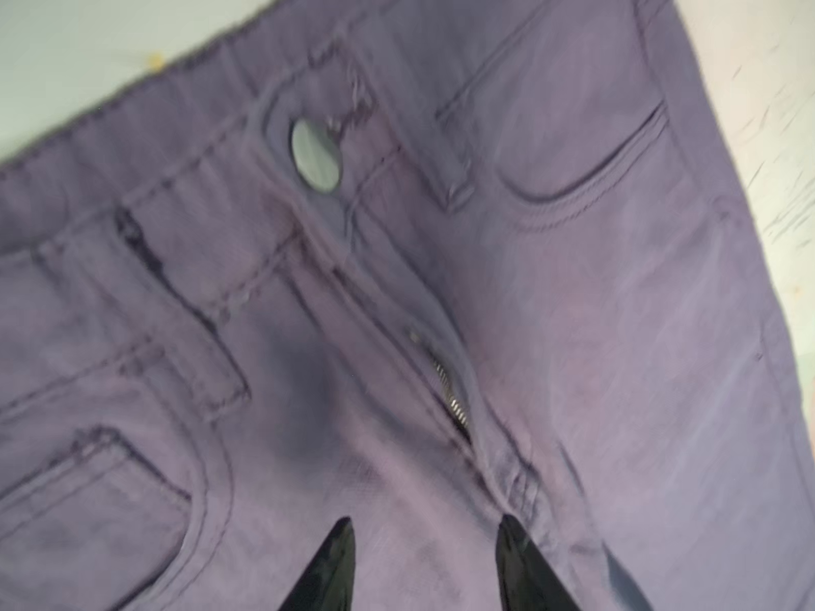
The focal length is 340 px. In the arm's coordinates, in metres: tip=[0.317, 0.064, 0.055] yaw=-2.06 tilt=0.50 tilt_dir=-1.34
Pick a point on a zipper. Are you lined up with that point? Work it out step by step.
Zipper: at (451, 391)
Spot straight below the gripper: (378, 455)
Gap right in the image ≈ 0.031 m
Gap up in the image ≈ 0.021 m
Image right, in the arm's axes = (cos(yaw), sin(yaw)) = (cos(-2.06), sin(-2.06)) = (-0.470, -0.883)
Image up, in the arm's axes = (-sin(yaw), cos(yaw)) = (0.883, -0.470)
Move = gap right × image right + gap up × image up = 0.031 × (-0.470, -0.883) + 0.021 × (0.883, -0.470) = (0.004, -0.037) m
New position = tip + move = (0.317, 0.064) + (0.004, -0.037) = (0.321, 0.027) m
Length of the move = √(0.004² + (-0.037)²) = 0.037 m
Lined up (within 0.02 m)? 0.037 ≥ 0.02, so no
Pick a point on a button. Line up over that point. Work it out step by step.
Button: at (316, 153)
Spot straight below the gripper: (378, 455)
Gap right in the image ≈ -0.018 m
Gap up in the image ≈ 0.102 m
Image right, in the arm's axes = (cos(yaw), sin(yaw)) = (cos(-2.06), sin(-2.06)) = (-0.470, -0.883)
Image up, in the arm's axes = (-sin(yaw), cos(yaw)) = (0.883, -0.470)
Move = gap right × image right + gap up × image up = -0.018 × (-0.470, -0.883) + 0.102 × (0.883, -0.470) = (0.099, -0.032) m
New position = tip + move = (0.317, 0.064) + (0.099, -0.032) = (0.416, 0.032) m
Length of the move = √(0.099² + (-0.032)²) = 0.104 m
Lined up before the move (within 0.02 m)? 0.104 ≥ 0.02, so no
